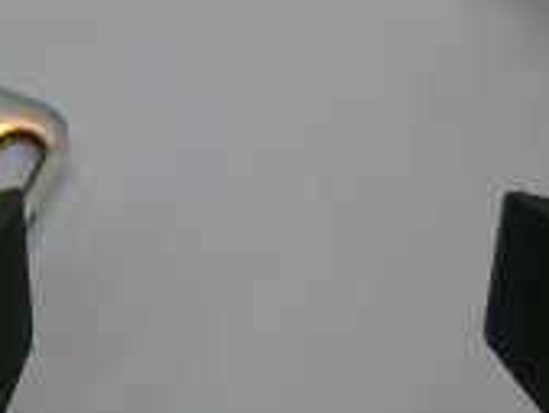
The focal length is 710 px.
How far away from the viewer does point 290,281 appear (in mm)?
215

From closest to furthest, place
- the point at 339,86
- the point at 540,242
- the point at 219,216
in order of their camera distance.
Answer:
the point at 540,242 < the point at 219,216 < the point at 339,86

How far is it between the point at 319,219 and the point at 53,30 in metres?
0.113

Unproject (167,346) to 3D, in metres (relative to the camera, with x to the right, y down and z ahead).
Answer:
(-0.029, 0.038, 0.187)

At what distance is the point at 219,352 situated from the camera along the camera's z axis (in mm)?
192

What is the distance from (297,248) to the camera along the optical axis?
224 millimetres

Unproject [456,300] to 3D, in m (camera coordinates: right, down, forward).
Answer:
(0.058, 0.031, 0.236)

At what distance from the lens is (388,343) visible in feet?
0.707

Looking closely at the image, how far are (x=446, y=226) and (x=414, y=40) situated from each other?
10.0cm

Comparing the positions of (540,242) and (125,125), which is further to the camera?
(125,125)

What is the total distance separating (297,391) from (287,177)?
0.251ft

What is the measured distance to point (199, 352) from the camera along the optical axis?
0.189m

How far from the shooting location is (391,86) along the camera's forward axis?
29.2 cm

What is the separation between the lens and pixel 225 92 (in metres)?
0.254

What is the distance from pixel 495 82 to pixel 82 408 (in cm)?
23.2

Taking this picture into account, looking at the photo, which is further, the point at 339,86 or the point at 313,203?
the point at 339,86

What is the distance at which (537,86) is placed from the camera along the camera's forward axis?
0.329 m

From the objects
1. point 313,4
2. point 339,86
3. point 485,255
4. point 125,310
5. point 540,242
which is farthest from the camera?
point 313,4

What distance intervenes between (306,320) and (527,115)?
0.159m

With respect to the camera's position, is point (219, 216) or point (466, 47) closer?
point (219, 216)

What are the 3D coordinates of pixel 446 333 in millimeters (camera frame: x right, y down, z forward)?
(53, 40, 226)

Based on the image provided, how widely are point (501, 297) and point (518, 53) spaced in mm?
255

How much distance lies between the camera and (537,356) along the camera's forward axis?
99 millimetres
